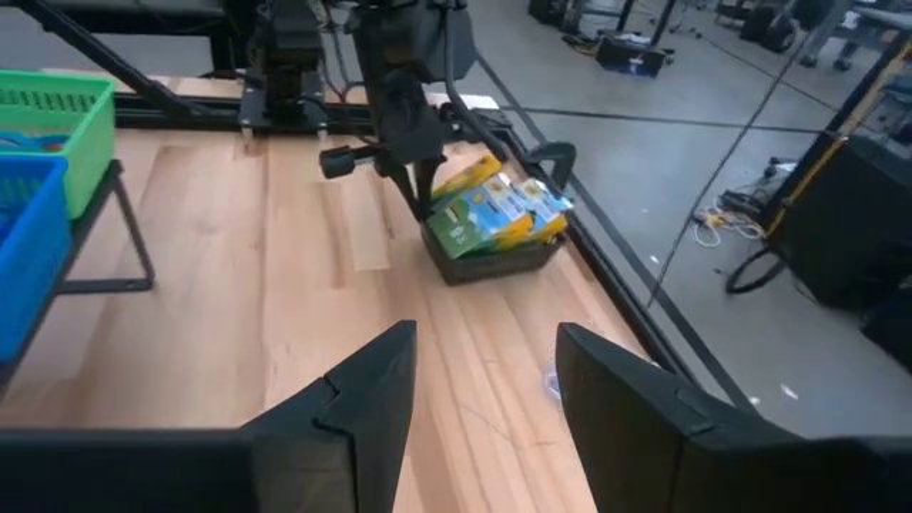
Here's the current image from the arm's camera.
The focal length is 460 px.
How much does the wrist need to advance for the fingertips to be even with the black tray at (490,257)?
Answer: 0.385 meters.
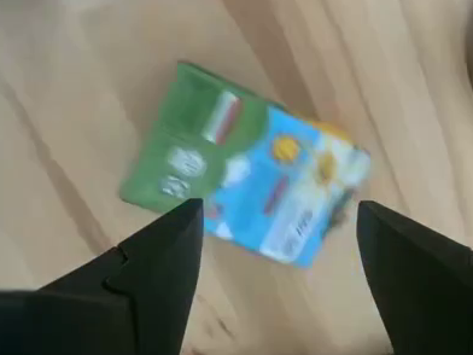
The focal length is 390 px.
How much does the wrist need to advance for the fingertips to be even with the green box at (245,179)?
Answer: 0.077 meters.
